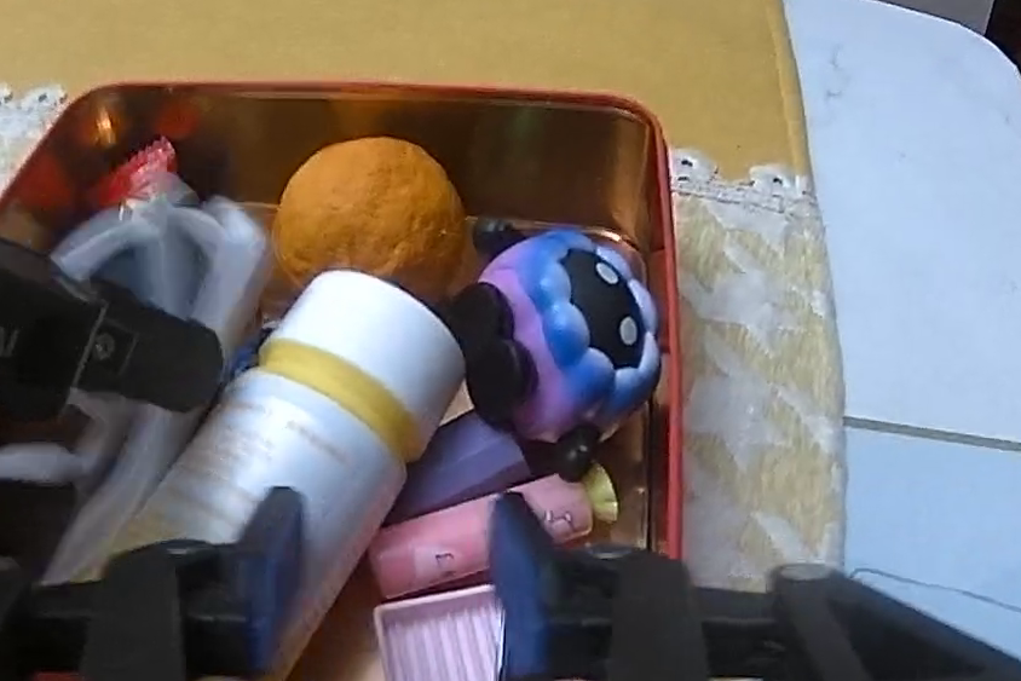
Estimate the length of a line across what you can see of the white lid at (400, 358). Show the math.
Physical span ≈ 4.1 cm
Edge pixels: (304, 290), (453, 396)
Span in pixels = sqrt((453 - 304)^2 + (396 - 290)^2) = 183 px
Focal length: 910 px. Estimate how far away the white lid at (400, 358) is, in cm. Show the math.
Distance from the camera = focal length * physical span / span in pixels = 910 * 4.1 / 183 = 20.4 cm
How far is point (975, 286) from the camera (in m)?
0.270
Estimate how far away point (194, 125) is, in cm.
27.9
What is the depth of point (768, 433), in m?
0.237
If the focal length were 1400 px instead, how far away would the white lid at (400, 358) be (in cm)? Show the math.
Distance from the camera = focal length * physical span / span in pixels = 1400 * 4.1 / 183 = 31.4 cm
